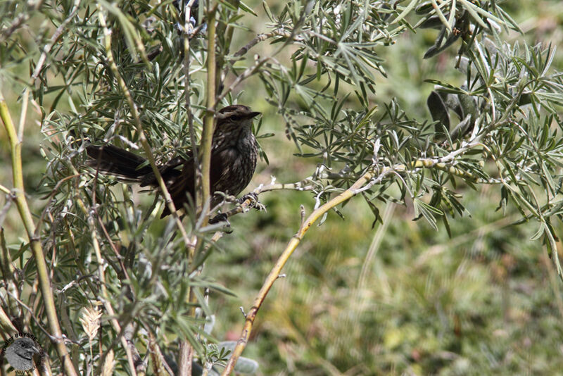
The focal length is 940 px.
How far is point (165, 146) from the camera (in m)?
0.663
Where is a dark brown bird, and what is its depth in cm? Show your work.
Location: (184, 180)
Opposite edges: (88, 165), (257, 149)
Size in the image = √((257 - 88)² + (165 - 149)²) = 170 px
True size ≈ 15.0 cm
Distance from the camera = focal length · true size / size in the image = 940 · 15.0 / 170 = 82.9 cm
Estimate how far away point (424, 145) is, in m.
0.647
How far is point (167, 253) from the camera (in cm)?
51.6
